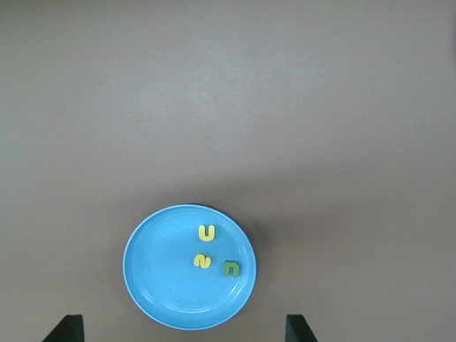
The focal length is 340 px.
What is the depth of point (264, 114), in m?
0.487
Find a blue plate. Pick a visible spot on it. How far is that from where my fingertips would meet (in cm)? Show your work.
Where the fingertips would meet: pixel (186, 321), depth ≈ 16.4 cm
Blue plate: pixel (190, 278), depth ≈ 53.0 cm
Ahead = object depth − fingertip depth = 53.0 − 16.4 = 36.6 cm
Right of the fingertips ≈ -1.6 cm
Down from the fingertips ≈ 7.2 cm
Total distance = √(ahead² + right² + down²) = √(36.6² + (-1.6)² + 7.2²) = 37.3 cm
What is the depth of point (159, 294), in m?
0.536
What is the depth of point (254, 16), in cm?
46.5
